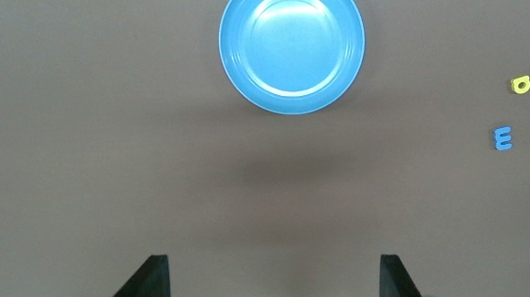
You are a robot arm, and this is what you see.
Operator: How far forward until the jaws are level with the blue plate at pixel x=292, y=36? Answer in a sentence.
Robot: The axial distance from the jaws to the blue plate at pixel x=292, y=36 is 13.8 inches.
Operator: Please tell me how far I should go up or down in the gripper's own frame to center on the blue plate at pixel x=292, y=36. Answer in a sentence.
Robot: The up/down offset of the blue plate at pixel x=292, y=36 from the tool axis, in gripper coordinates, is 6.3 inches up.
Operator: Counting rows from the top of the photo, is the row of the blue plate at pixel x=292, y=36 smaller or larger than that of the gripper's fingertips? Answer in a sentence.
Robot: The row number is smaller for the blue plate at pixel x=292, y=36.
